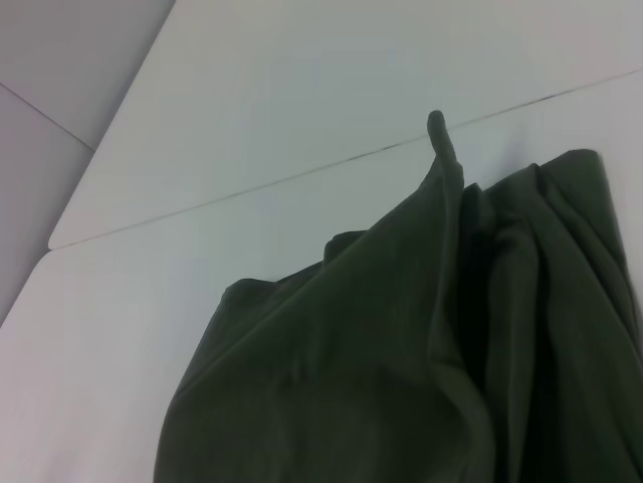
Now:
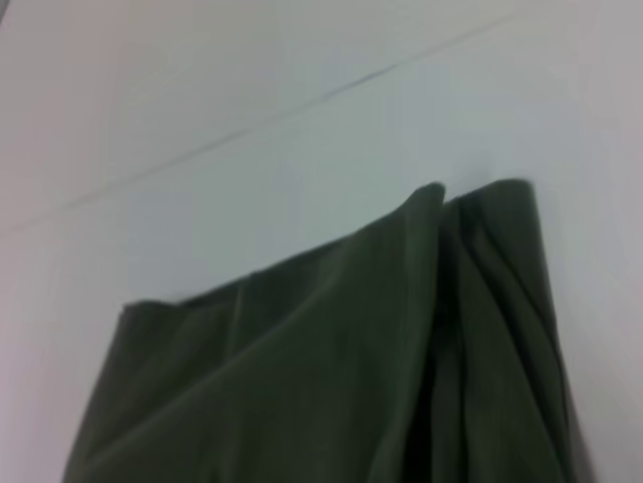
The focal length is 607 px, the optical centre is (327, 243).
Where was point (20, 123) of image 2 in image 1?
[171, 123]
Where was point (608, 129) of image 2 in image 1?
out of view
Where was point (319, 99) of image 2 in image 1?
[486, 115]
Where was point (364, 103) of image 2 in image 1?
[537, 121]
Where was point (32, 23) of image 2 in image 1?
[188, 32]
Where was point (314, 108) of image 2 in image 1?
[479, 124]
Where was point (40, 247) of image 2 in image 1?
[182, 238]
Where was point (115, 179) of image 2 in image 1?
[260, 181]
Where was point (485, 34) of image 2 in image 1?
out of view
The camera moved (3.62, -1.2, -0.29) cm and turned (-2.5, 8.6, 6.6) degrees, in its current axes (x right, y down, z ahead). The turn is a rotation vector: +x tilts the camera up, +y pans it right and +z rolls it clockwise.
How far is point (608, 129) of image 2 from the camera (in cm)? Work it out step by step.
In image 1: out of view, so can't triangulate
Depth ≈ 26.5 cm
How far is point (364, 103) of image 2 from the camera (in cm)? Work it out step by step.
In image 1: (537, 121)
Lens distortion: small
With the camera's turn undone = (537, 121) rotated by (2.5, -8.6, -6.6) degrees = (425, 81)
Parallax in x = 425 − 364 = 61 px
Pixels from centre = 425 − 327 = 98 px
Depth = (focal length × move right − pixels from centre × move ahead) ÷ parallax = (607 × 3.62 − 98 × (-0.29)) ÷ 61 = (2197.34 − (-28.42)) ÷ 61 = 2225.76 ÷ 61 = 36.5 cm
